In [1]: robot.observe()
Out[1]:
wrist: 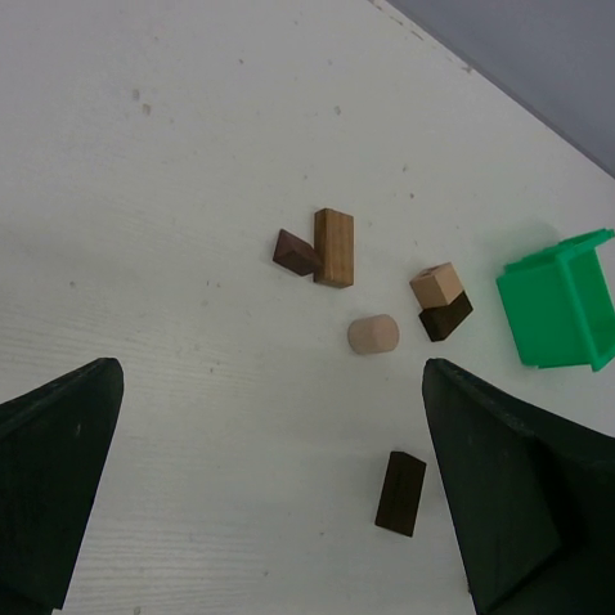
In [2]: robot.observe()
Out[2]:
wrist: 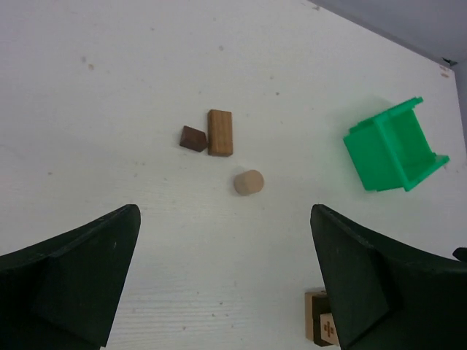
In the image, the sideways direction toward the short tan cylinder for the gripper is right.
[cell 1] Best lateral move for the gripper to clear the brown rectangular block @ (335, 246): left.
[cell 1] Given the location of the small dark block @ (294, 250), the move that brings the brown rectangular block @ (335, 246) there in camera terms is 1.3 inches to the left, 0.3 inches down and 1.2 inches back.
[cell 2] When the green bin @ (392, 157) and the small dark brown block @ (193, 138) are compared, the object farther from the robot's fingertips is the green bin.
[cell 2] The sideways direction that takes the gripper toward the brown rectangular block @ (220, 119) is left.
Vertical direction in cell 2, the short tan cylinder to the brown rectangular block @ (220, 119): up.
